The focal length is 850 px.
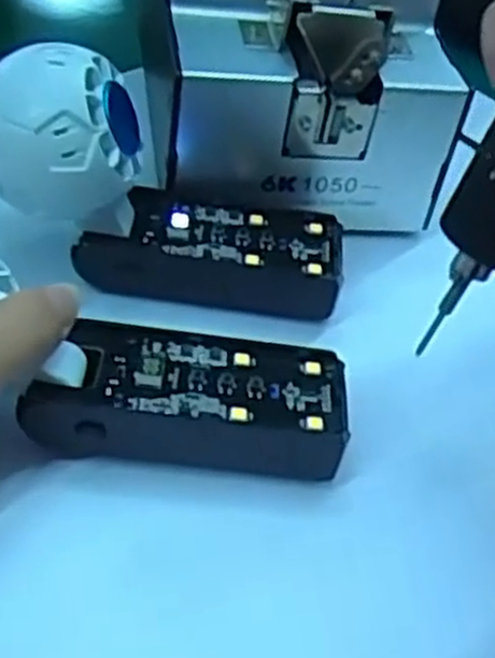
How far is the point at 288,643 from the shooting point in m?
0.258

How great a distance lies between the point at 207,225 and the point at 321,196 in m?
0.057

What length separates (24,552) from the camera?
0.268 m

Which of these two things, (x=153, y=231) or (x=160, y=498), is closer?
(x=160, y=498)

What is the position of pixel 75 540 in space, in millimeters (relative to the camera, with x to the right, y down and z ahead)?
(-55, 68, 274)

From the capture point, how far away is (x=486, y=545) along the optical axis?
0.918ft

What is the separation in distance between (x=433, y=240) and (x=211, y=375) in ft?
0.521

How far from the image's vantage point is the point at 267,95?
1.125 feet

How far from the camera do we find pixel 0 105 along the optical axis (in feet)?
0.982

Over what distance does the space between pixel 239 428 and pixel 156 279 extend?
0.090 m

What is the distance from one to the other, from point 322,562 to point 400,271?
16.1cm

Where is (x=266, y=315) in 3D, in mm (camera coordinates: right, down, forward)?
(8, -6, 356)

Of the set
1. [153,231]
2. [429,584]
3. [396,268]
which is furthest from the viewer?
[396,268]

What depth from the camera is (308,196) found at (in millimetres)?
378

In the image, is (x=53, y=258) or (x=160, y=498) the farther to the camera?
(x=53, y=258)

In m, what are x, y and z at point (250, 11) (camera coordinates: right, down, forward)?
(0.001, -0.136, 0.366)

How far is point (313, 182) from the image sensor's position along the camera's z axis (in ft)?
1.225

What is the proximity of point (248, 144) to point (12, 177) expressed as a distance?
101 millimetres

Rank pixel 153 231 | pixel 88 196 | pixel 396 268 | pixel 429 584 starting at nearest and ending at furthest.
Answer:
pixel 429 584
pixel 88 196
pixel 153 231
pixel 396 268

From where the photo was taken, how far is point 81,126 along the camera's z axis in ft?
0.973

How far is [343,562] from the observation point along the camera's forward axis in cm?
27.5

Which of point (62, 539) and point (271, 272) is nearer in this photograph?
point (62, 539)

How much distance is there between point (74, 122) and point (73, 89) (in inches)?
0.47
